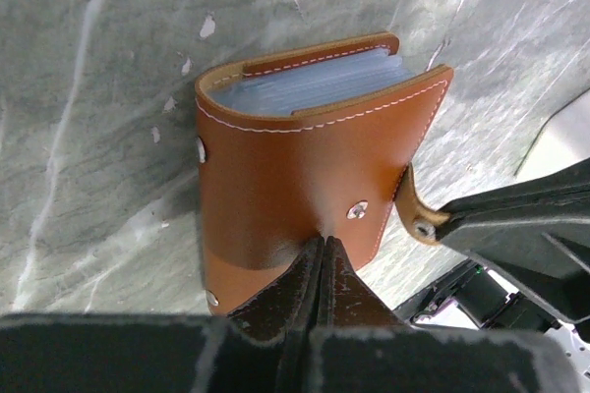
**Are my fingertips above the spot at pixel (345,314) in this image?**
yes

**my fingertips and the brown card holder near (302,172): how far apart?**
about 4.4cm

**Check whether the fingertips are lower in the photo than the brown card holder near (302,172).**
yes

